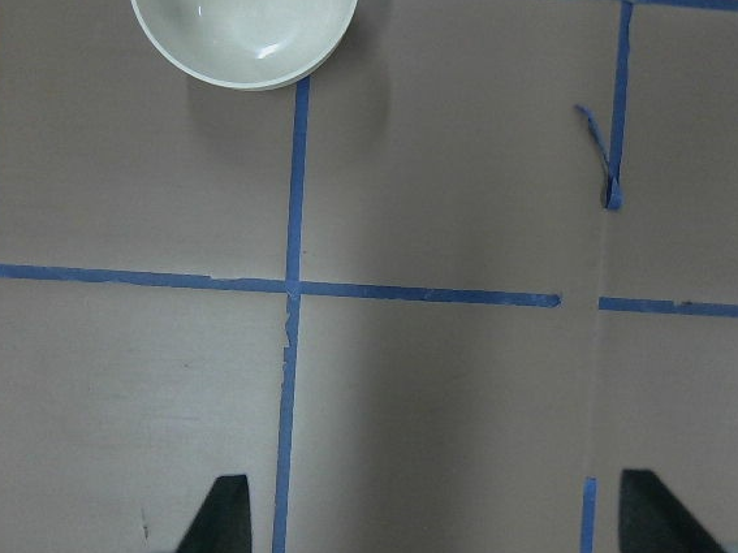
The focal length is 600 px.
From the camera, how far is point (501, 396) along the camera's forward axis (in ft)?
1.531

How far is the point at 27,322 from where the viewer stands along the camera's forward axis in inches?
18.29

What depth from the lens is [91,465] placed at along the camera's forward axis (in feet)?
1.539

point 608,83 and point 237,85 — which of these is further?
point 608,83

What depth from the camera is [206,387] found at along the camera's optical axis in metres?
0.467

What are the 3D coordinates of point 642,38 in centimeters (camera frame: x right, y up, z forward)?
(21.1, 18.4, 45.6)

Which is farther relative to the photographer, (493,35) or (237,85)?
(493,35)

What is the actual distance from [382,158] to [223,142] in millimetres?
121

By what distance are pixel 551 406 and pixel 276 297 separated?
0.229 meters

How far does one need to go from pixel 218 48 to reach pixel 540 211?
271 mm

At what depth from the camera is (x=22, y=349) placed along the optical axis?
0.465 m

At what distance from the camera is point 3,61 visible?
1.499ft

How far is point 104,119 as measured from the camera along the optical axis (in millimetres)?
459

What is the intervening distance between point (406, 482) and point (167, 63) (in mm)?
370

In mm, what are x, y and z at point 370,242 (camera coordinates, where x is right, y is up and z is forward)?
(1, 26, 462)

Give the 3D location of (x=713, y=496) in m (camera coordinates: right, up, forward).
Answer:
(0.273, -0.174, 0.470)

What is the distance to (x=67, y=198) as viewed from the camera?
46.1cm

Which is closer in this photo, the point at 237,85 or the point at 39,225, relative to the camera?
the point at 237,85

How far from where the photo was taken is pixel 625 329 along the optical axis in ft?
1.523

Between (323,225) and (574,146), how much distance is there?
0.203 metres

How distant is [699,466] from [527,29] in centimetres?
36.8
